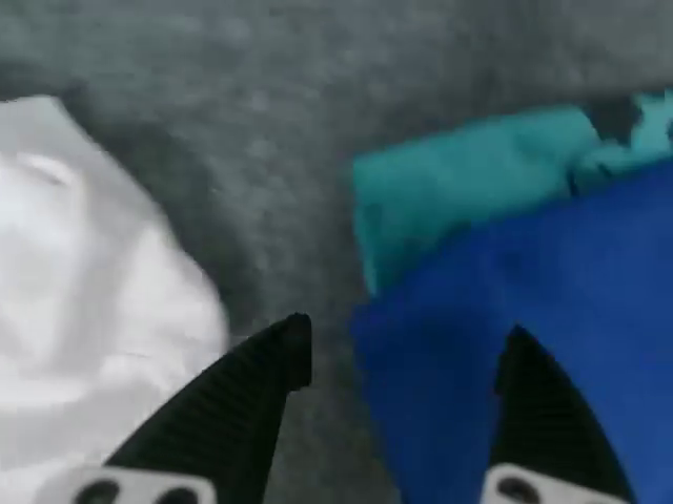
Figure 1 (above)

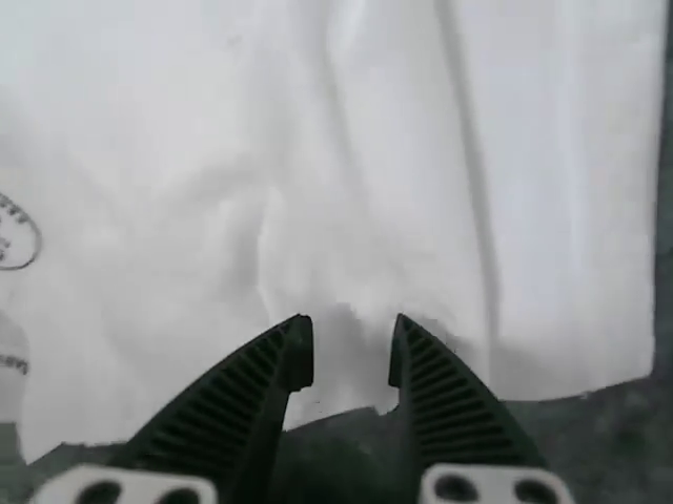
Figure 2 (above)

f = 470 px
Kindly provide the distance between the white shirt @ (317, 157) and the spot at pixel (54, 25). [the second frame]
7.2cm
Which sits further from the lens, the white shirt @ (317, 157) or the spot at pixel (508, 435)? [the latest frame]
The white shirt @ (317, 157)
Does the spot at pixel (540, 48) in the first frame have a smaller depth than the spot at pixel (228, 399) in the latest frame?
Nope
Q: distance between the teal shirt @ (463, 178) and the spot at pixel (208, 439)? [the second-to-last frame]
11.8cm
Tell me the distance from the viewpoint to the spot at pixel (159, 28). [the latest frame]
11.2cm
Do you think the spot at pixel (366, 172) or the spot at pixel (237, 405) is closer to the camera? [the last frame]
The spot at pixel (237, 405)
